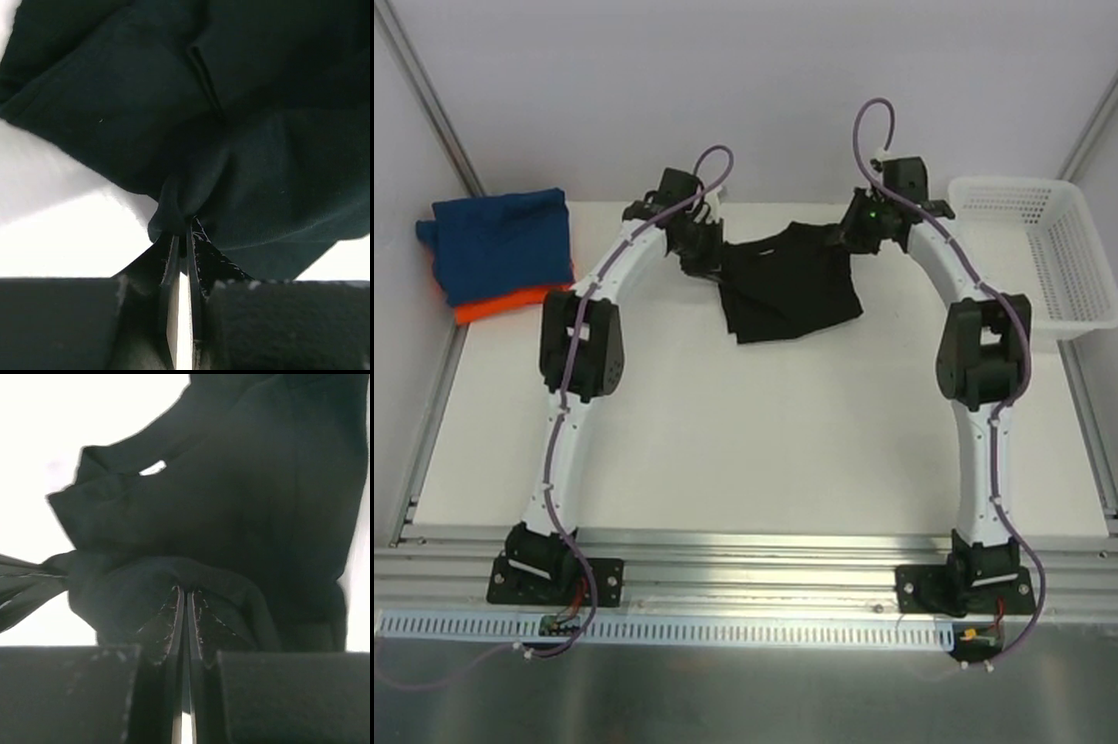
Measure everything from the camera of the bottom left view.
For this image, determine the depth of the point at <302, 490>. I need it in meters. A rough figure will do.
0.23 meters
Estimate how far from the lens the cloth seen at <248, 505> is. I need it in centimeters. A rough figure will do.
26 centimeters
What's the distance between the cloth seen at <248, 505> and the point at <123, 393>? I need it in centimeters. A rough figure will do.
17 centimeters
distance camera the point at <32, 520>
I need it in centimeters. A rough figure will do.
42 centimeters
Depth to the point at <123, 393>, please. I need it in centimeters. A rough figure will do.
30 centimeters
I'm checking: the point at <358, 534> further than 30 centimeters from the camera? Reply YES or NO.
NO
